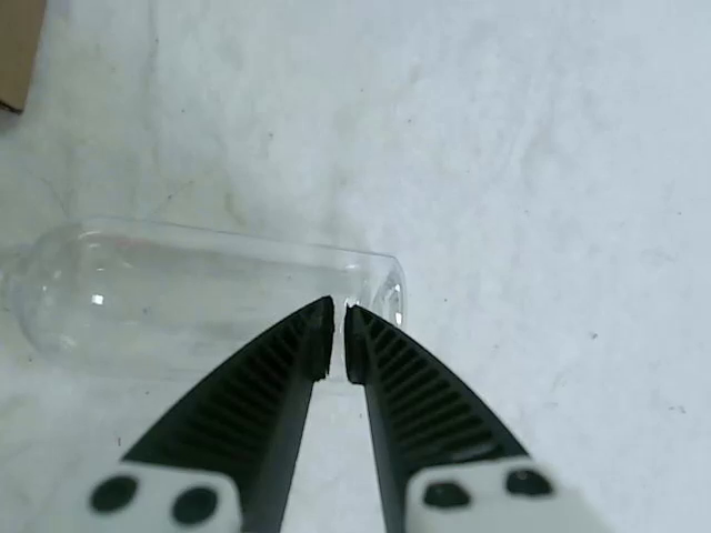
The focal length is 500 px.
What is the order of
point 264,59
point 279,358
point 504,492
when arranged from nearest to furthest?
point 504,492
point 279,358
point 264,59

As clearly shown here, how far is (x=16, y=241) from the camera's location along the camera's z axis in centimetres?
14.8

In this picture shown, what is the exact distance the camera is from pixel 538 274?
0.593 ft

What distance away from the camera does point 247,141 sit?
162 mm

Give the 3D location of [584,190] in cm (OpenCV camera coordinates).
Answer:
(7.9, -2.8, 18.3)

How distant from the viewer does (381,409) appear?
9.8 cm

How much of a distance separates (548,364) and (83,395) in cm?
15.6

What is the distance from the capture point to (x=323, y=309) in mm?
132

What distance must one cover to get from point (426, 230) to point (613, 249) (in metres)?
0.072

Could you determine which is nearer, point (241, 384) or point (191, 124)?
point (241, 384)

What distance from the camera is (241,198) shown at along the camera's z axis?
0.164 metres

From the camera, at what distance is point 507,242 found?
0.584 feet

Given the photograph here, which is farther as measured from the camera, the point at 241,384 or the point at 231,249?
the point at 231,249

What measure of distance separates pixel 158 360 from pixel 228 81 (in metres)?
0.090

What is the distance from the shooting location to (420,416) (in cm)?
9.5

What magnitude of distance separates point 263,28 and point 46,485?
0.519 ft

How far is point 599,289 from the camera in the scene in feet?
0.612

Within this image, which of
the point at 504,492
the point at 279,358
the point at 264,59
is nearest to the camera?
the point at 504,492

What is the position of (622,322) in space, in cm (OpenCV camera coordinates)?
(9.6, 2.1, 18.9)

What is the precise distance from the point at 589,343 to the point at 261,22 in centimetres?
15.8

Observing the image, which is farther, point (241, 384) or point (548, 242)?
point (548, 242)

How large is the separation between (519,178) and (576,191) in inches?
0.89

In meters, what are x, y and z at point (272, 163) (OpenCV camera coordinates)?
(-0.031, -0.034, 0.164)
